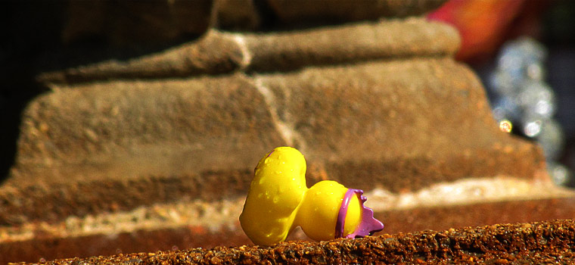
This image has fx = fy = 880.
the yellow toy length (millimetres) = 46
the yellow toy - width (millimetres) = 29
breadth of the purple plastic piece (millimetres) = 16
